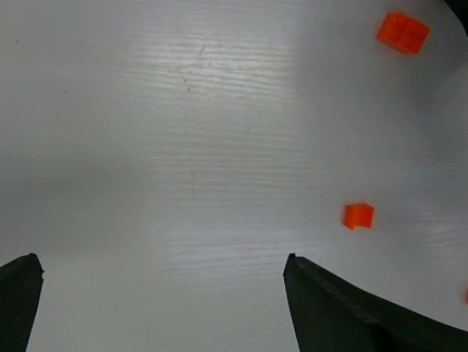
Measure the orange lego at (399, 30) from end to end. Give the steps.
Physical size ≈ 2.7 cm
Opposite edges: (382, 22), (423, 43)
Apparent size = √((423 − 382)² + (43 − 22)²) = 46 px
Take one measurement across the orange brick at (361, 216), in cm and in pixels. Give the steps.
Physical size ≈ 2.0 cm
Opposite edges: (344, 216), (373, 216)
Apparent size = 373 − 344 = 29 px
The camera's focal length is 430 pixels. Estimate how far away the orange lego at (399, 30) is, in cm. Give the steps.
Distance from the camera = focal length × physical size / apparent size = 430 × 2.7 / 46 = 25.2 cm
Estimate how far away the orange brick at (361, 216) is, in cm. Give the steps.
Distance from the camera = focal length × physical size / apparent size = 430 × 2.0 / 29 = 29.7 cm
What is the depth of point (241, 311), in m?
0.304
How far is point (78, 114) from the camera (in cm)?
23.0
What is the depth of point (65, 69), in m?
0.221
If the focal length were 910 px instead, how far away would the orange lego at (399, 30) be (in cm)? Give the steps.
Distance from the camera = focal length × physical size / apparent size = 910 × 2.7 / 46 = 53.4 cm
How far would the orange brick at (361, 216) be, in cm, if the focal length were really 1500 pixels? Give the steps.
Distance from the camera = focal length × physical size / apparent size = 1500 × 2.0 / 29 = 103.4 cm
